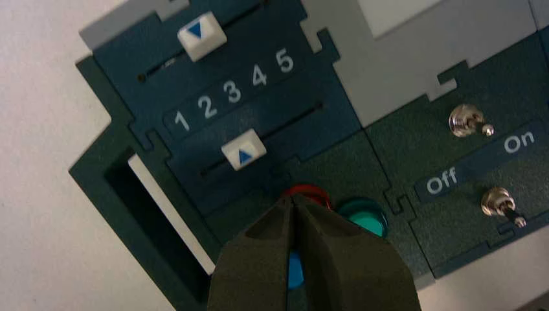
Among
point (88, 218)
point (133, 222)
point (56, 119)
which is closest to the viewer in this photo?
point (133, 222)

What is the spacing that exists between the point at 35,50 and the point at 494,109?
30.4 cm

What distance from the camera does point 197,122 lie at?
5.56 inches

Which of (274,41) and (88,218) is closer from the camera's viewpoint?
(274,41)

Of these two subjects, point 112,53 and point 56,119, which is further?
point 56,119

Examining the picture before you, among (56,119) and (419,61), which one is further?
(56,119)

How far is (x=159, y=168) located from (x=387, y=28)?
0.134m

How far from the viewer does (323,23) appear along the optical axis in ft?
0.438

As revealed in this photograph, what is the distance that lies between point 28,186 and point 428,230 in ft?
0.993

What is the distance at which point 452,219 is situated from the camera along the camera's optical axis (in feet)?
0.526

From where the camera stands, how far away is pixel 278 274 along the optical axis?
2.78 inches

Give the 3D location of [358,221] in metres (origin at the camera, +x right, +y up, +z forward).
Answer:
(0.045, -0.034, 0.149)

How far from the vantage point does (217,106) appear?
0.459ft

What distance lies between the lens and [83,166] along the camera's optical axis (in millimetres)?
145

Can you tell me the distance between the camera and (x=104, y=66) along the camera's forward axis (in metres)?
0.134

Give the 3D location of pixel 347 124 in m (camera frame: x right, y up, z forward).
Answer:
(0.038, 0.017, 0.145)

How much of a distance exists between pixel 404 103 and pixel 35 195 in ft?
0.947

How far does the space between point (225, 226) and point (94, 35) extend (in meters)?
0.114

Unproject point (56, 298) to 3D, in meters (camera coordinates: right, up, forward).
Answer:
(-0.201, -0.130, 0.257)

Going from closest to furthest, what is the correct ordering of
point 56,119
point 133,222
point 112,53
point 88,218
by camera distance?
point 112,53, point 133,222, point 56,119, point 88,218

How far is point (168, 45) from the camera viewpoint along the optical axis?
13.2 cm

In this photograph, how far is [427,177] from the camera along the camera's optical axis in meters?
0.153

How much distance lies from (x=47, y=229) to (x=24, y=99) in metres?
0.111
